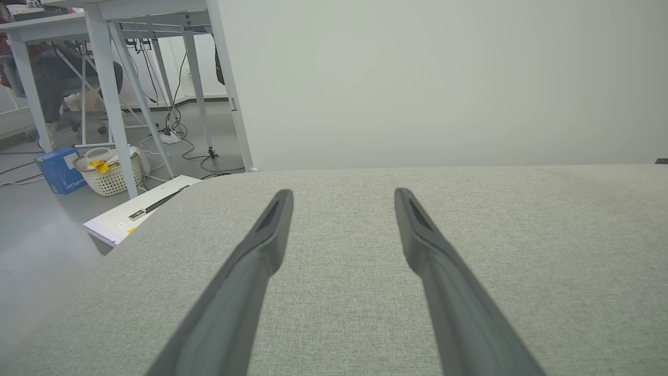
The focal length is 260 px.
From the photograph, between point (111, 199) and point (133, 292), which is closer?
point (133, 292)

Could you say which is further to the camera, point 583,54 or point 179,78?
point 179,78

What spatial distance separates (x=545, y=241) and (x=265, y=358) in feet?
0.958

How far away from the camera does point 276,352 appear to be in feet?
0.618

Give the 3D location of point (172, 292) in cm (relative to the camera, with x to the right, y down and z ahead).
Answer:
(-15.8, 11.0, 24.4)

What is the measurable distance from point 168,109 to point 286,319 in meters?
2.487

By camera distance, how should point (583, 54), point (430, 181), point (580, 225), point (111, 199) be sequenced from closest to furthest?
point (580, 225) → point (430, 181) → point (583, 54) → point (111, 199)

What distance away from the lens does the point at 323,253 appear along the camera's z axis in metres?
0.270

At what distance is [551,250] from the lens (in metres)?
0.251

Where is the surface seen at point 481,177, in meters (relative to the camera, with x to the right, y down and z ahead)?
(0.229, -0.004, 0.393)

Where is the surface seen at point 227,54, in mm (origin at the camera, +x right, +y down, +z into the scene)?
(-263, -311, 624)

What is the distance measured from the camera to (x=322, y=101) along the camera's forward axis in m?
0.649

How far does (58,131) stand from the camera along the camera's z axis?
164.4 centimetres

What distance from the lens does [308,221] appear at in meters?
0.318

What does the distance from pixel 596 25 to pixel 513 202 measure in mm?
557

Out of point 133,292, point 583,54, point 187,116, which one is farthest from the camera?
point 187,116

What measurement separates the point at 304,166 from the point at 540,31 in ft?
2.117

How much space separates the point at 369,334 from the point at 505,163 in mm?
671

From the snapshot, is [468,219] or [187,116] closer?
[468,219]

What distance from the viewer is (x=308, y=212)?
1.097ft

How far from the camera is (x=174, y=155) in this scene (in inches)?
57.25

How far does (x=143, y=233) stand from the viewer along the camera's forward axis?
1.098 feet

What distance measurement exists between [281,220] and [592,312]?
0.265m
